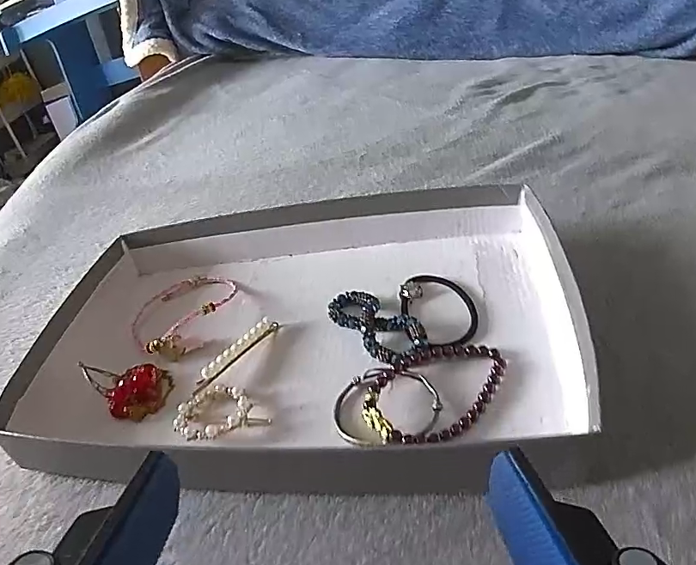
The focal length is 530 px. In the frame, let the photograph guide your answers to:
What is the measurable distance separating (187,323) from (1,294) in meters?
0.23

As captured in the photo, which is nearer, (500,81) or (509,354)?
(509,354)

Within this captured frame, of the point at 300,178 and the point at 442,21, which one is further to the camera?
the point at 442,21

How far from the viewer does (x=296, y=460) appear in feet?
0.62

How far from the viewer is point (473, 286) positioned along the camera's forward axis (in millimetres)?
296

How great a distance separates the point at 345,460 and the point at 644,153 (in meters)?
0.40

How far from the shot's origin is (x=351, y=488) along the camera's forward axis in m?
0.20

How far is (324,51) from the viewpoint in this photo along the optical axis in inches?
35.45

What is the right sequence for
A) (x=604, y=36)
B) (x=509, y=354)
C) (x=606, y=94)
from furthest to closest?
(x=604, y=36)
(x=606, y=94)
(x=509, y=354)

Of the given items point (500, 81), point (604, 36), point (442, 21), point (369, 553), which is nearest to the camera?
point (369, 553)

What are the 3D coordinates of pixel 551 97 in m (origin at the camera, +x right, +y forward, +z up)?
(0.232, 0.550, 0.215)

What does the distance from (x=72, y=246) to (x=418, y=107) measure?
1.288 feet

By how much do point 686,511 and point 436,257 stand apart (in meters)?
0.21

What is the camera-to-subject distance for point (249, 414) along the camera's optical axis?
0.25 metres

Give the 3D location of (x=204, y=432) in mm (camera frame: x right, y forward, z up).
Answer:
(-70, 244, -73)

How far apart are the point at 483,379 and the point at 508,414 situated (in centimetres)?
2.3

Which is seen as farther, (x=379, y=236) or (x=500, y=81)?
(x=500, y=81)

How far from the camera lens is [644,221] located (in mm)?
329

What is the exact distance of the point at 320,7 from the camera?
88.1 cm

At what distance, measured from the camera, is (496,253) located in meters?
0.32

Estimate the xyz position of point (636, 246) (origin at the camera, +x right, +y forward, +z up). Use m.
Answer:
(0.188, 0.309, 0.027)

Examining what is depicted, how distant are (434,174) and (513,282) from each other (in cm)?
16.8

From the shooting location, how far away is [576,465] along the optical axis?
17.7 cm
